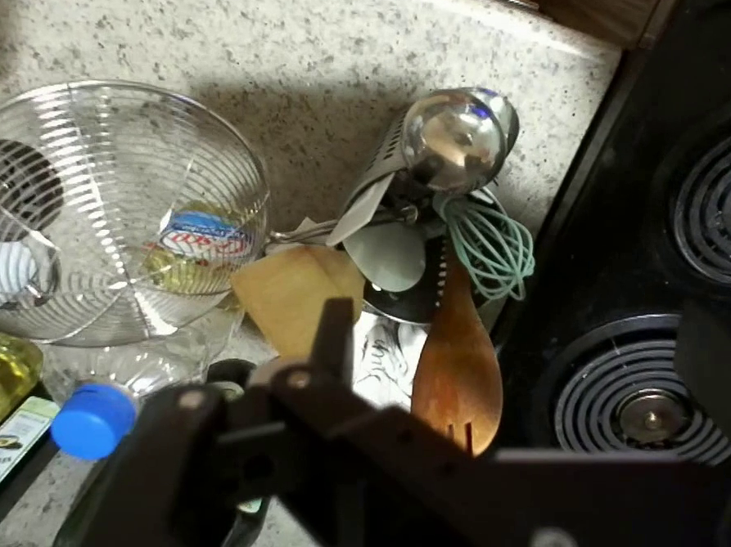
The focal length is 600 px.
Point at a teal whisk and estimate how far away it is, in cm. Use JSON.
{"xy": [491, 239], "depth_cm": 36.3}
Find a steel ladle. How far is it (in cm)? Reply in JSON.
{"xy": [458, 137], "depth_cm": 31.9}
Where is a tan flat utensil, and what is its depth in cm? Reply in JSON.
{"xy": [299, 293], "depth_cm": 32.9}
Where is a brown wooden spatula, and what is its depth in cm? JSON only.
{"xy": [458, 358], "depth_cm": 38.0}
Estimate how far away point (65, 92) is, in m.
0.245
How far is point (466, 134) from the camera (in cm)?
31.7
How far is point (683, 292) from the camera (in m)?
0.537
